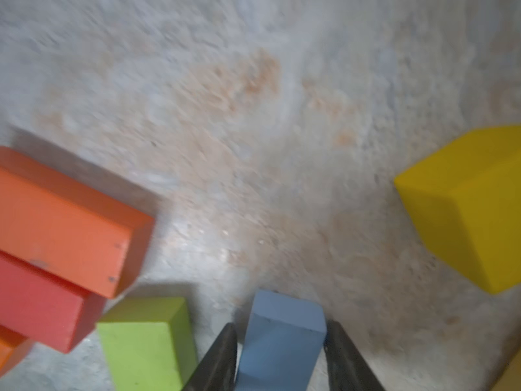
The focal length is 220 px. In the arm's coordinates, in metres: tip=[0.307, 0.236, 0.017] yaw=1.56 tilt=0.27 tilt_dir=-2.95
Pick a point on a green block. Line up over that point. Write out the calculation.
Green block: pixel (144, 329)
Going straight down, the gripper lands at: (283, 330)
Offset right in the image: about -0.054 m
Offset up in the image: about 0.006 m
Image right, in the arm's axes = (cos(yaw), sin(yaw)) = (cos(1.56), sin(1.56)) = (0.011, 1.000)
Image up, in the arm's axes = (-sin(yaw), cos(yaw)) = (-1.000, 0.011)
Move = offset right * image right + offset up * image up = -0.054 * (0.011, 1.000) + 0.006 * (-1.000, 0.011) = (-0.007, -0.054) m
New position = tip + move = (0.307, 0.236) + (-0.007, -0.054) = (0.300, 0.182) m
Distance to move = sqrt((-0.007)^2 + (-0.054)^2) = 0.054 m
Lined up already (within 0.02 m)? 0.054 >= 0.02, so no
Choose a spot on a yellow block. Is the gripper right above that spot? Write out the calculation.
Yellow block: pixel (502, 198)
Going straight down, the gripper lands at: (283, 330)
Offset right in the image: about 0.053 m
Offset up in the image: about 0.060 m
Image right, in the arm's axes = (cos(yaw), sin(yaw)) = (cos(1.56), sin(1.56)) = (0.011, 1.000)
Image up, in the arm's axes = (-sin(yaw), cos(yaw)) = (-1.000, 0.011)
Move = offset right * image right + offset up * image up = 0.053 * (0.011, 1.000) + 0.060 * (-1.000, 0.011) = (-0.059, 0.054) m
New position = tip + move = (0.307, 0.236) + (-0.059, 0.054) = (0.248, 0.290) m
Distance to move = sqrt((-0.059)^2 + 0.054^2) = 0.080 m
Lined up (within 0.02 m)? 0.080 >= 0.02, so no
